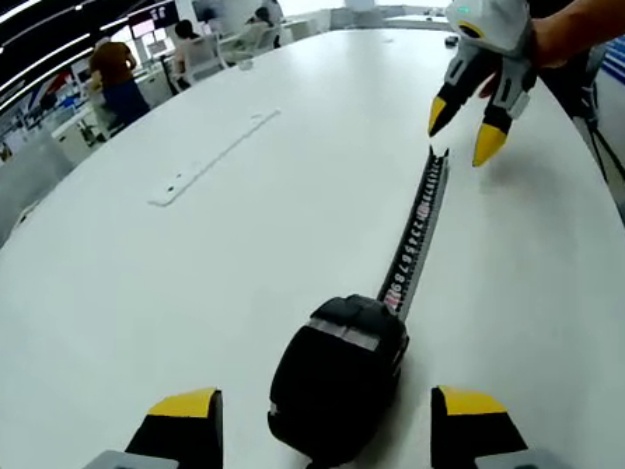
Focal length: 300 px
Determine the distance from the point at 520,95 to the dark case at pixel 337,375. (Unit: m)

0.301 meters.

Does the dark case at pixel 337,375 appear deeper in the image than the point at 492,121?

Nope.

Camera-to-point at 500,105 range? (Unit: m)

0.234 meters.

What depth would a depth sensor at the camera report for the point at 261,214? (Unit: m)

0.317 meters.

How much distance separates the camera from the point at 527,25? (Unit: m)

0.169 meters.

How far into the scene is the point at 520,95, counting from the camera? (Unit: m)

0.219 meters.

